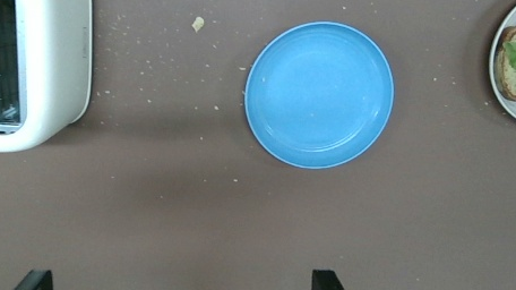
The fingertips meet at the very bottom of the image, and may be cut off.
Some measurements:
Tell me how to nudge the arm so it's aiming right at the white toaster at [6, 0]. Answer in cm.
19.9 centimeters left / 15.2 centimeters up
Given the gripper's current pointing direction, how far ahead of the fingertips is the white toaster at [6, 0]? Answer in cm.
29.3 centimeters
